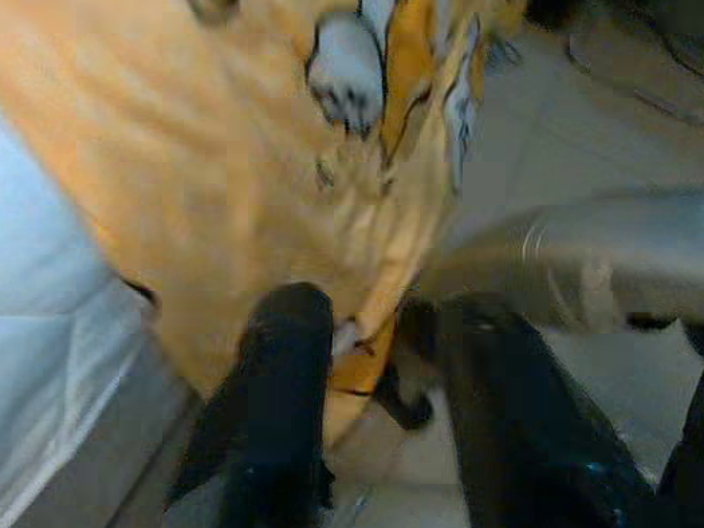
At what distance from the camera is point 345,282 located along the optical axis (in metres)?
0.533

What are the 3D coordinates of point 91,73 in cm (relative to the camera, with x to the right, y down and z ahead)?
(-12.6, -9.2, 26.2)

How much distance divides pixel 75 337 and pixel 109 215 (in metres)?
0.068

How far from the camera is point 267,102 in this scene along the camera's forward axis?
0.337m

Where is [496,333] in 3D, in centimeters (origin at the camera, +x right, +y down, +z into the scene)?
(2.2, 1.1, 8.4)

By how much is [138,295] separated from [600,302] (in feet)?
0.988

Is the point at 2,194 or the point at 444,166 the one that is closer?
the point at 2,194

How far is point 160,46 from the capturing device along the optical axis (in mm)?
274

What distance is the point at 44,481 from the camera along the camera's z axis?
0.289 meters

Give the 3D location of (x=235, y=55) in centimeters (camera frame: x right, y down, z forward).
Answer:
(-6.6, -11.7, 30.8)

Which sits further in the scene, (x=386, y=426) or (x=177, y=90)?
(x=386, y=426)

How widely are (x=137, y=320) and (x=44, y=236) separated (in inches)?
2.82

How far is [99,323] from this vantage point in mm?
297

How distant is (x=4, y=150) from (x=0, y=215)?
0.108 feet

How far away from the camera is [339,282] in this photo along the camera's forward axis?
0.525 metres

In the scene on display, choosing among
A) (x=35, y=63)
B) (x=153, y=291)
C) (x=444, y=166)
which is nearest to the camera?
(x=35, y=63)

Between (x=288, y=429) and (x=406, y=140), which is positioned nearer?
(x=288, y=429)

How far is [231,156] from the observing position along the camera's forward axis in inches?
12.44

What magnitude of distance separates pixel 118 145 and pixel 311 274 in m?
0.227

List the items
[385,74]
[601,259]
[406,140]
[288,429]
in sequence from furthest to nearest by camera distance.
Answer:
1. [406,140]
2. [385,74]
3. [601,259]
4. [288,429]

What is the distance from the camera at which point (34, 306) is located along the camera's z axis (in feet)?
0.878

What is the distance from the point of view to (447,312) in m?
0.098

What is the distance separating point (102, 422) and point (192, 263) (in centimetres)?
11.5
